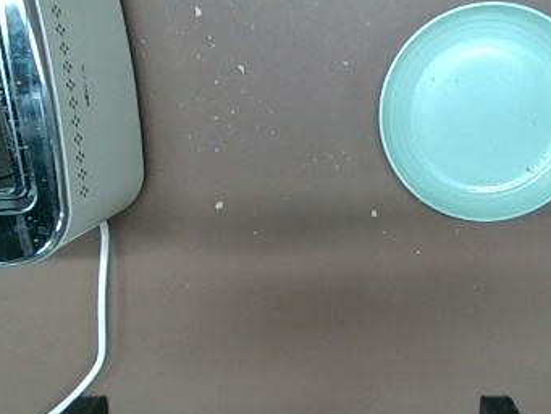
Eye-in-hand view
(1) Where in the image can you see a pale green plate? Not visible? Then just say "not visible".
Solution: <490, 110>
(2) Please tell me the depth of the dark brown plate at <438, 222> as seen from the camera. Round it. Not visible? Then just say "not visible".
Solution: not visible
